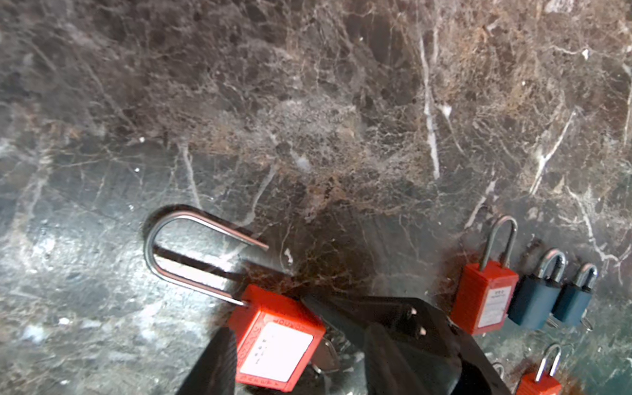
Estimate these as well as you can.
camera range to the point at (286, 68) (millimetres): 146
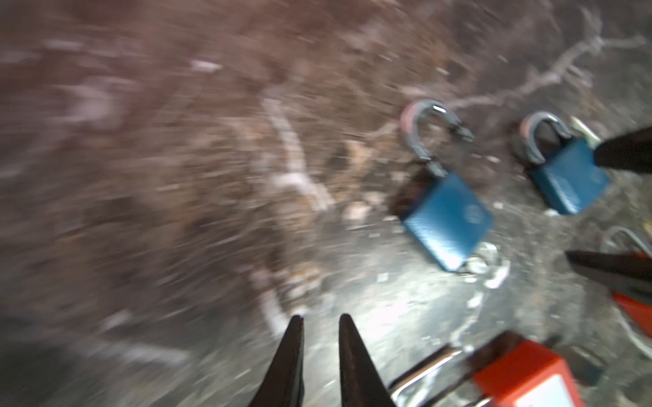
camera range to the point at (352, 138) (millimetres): 144
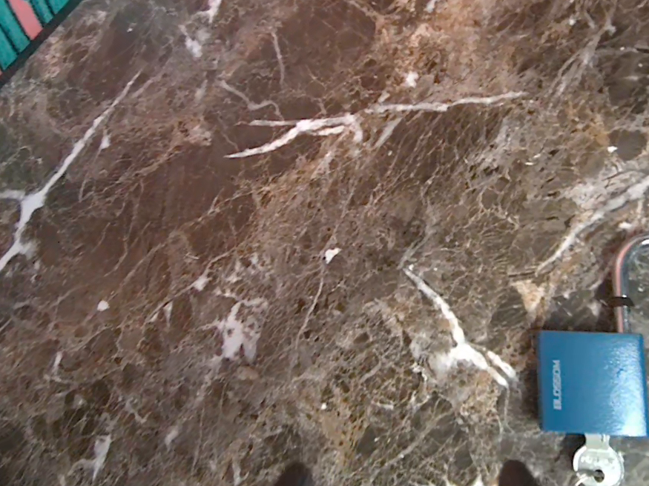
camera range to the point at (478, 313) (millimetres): 236
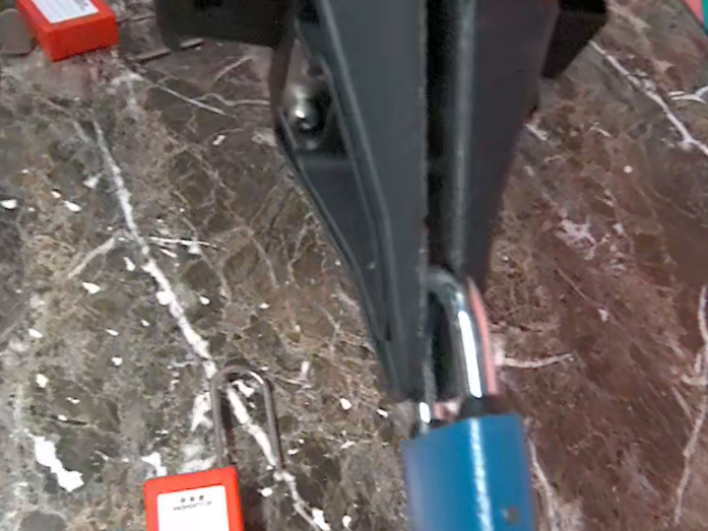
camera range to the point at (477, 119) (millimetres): 140
